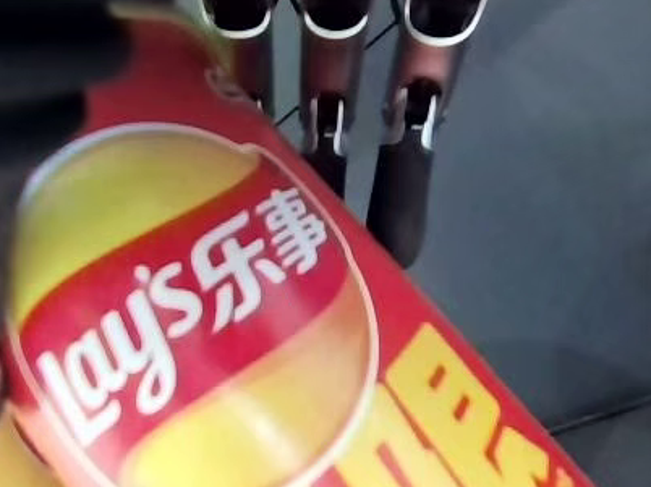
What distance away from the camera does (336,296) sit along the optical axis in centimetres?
7.6

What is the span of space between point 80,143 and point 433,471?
2.66 inches

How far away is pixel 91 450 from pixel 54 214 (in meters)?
0.033

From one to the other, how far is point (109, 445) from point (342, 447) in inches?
1.24

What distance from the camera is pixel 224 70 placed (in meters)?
0.092

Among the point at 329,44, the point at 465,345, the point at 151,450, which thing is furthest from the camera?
the point at 329,44

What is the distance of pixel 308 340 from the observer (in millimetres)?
72

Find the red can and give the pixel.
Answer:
(277,368)

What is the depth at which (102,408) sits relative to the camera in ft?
0.224

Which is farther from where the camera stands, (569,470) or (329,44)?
(329,44)

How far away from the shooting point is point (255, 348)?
0.229ft

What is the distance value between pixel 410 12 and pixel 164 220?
6.9 cm

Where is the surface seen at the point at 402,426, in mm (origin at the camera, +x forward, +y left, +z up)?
(73, -11, -25)

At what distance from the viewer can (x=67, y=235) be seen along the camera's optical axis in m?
0.069

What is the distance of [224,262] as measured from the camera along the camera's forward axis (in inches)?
2.83

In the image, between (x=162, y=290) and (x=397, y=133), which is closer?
(x=162, y=290)

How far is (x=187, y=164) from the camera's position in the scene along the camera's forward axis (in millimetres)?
75

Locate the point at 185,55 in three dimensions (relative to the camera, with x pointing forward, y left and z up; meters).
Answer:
(0.086, 0.024, 0.032)
